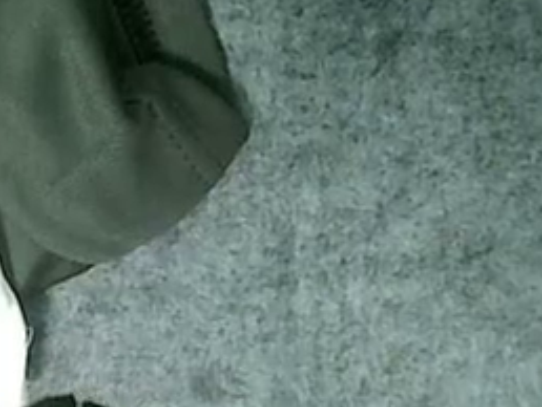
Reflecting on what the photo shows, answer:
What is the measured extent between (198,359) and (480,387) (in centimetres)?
5.5

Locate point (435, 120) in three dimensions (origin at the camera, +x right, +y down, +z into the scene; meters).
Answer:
(0.029, -0.015, 0.180)

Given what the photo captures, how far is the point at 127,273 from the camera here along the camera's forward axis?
0.183 metres

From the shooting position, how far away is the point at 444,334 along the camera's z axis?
19.0cm

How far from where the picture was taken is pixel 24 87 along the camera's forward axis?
16.0cm

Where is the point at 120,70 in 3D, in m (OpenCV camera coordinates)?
(-0.026, -0.023, 0.163)

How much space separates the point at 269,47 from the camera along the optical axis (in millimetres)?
175

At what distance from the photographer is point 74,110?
0.527 ft

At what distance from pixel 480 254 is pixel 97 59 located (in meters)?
0.080

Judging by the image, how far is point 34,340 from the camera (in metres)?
0.185

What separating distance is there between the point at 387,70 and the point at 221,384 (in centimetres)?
6.8

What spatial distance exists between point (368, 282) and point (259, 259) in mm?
21

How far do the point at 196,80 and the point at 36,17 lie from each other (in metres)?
0.030

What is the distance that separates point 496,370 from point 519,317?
1.1 centimetres

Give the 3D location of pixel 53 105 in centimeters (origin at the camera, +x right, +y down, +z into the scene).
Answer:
(-3.7, -1.7, 16.0)

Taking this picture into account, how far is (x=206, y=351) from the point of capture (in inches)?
7.39

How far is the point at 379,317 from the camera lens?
0.188m

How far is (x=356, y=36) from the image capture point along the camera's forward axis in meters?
0.176
